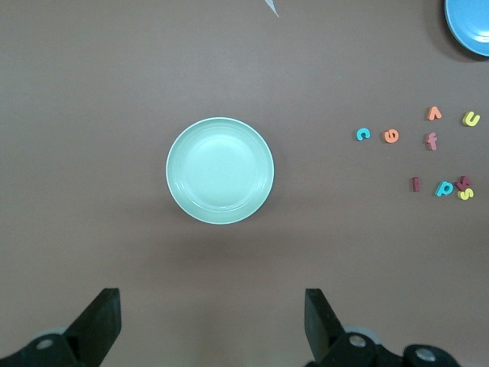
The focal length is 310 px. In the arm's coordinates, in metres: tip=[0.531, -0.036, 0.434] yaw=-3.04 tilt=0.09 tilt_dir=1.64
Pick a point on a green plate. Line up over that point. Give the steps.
Green plate: pixel (220, 170)
Going straight down, the gripper lands at: (228, 168)
Error right in the picture ≈ -0.014 m
Error up in the picture ≈ -0.004 m
Picture right, in the arm's axes = (cos(yaw), sin(yaw)) = (cos(-3.04), sin(-3.04)) = (-0.995, -0.101)
Picture up, in the arm's axes = (-sin(yaw), cos(yaw)) = (0.101, -0.995)
Move = error right × picture right + error up × picture up = -0.014 × (-0.995, -0.101) + (-0.004) × (0.101, -0.995) = (0.014, 0.005) m
New position = tip + move = (0.531, -0.036) + (0.014, 0.005) = (0.545, -0.031) m
Length of the move = √(0.014² + 0.005²) = 0.015 m
Lined up before the move (within 0.02 m)? 0.015 < 0.02, so yes
